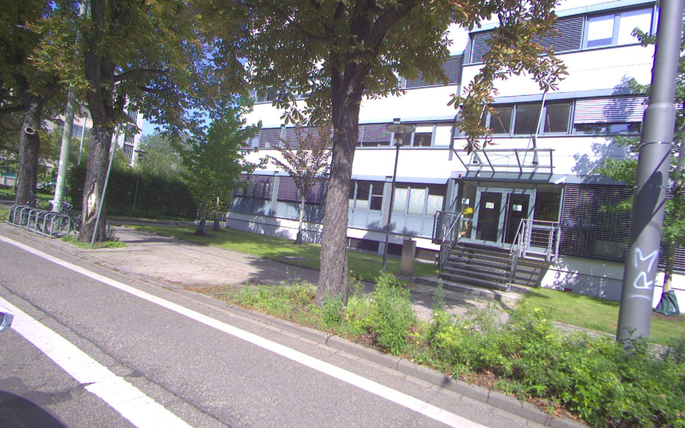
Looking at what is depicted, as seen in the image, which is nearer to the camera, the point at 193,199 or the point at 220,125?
the point at 220,125

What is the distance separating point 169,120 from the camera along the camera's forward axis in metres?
11.7

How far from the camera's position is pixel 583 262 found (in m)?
12.6

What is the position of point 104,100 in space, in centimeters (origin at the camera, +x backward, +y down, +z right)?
(-1012, -342, -688)

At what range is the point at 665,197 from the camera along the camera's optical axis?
12.3 feet

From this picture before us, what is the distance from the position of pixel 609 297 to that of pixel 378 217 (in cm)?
1041

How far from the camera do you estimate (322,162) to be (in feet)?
69.0

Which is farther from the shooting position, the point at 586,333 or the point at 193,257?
the point at 193,257

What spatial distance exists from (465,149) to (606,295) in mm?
10823

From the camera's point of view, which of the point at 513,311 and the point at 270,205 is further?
the point at 270,205

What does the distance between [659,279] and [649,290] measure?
187 mm

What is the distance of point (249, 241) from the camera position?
16370 millimetres

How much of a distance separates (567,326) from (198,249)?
10921 millimetres

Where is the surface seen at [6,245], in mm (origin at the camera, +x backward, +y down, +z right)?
(-8463, 500, -8113)

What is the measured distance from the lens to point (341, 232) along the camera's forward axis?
5684 millimetres

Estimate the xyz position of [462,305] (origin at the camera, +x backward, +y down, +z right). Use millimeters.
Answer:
(-8181, 1827, 2747)

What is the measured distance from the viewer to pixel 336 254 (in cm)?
564

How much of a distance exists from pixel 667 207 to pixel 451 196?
1340 cm

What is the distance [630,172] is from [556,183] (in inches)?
138

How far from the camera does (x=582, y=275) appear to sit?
1259cm

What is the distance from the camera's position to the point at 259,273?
29.6ft

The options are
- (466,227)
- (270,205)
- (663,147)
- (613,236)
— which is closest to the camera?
(663,147)

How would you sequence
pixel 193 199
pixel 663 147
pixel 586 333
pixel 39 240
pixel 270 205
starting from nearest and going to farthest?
pixel 663 147 < pixel 586 333 < pixel 39 240 < pixel 270 205 < pixel 193 199
